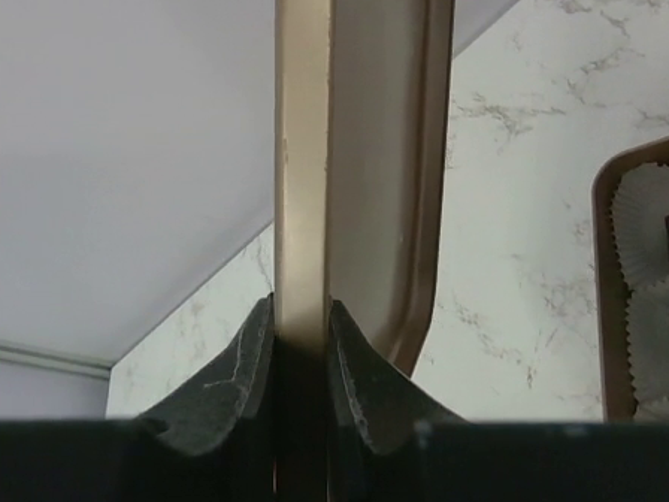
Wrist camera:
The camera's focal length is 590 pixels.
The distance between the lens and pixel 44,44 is 50.6 cm.
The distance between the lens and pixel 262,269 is 70.6 cm.
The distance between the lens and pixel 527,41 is 47.0 cm.
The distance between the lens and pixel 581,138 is 40.5 cm.
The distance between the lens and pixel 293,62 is 11.0 cm.
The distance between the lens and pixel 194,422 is 7.4 cm.
